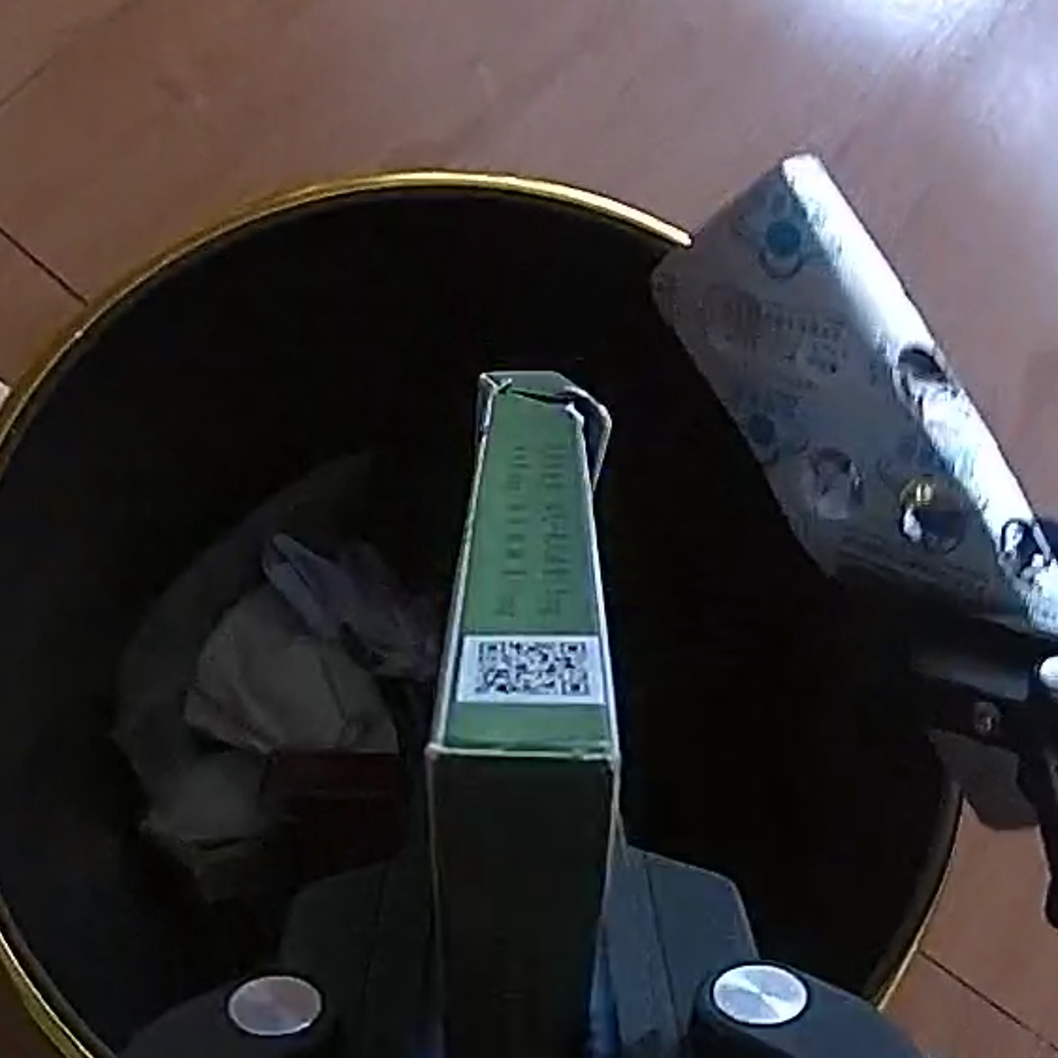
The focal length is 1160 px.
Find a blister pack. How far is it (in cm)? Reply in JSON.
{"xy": [844, 403], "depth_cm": 16.5}
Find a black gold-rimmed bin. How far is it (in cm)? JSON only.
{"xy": [44, 930], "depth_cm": 22.1}
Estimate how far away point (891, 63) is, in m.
0.715
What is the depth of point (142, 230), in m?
0.544
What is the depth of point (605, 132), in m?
0.630
